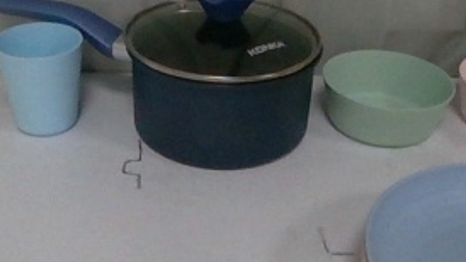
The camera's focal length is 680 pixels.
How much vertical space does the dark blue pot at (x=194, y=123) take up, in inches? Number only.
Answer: 3.2
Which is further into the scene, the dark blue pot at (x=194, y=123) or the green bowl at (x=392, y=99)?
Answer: green bowl
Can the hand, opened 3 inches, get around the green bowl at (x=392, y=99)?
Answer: no
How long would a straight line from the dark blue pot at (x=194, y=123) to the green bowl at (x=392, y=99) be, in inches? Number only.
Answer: 9.2
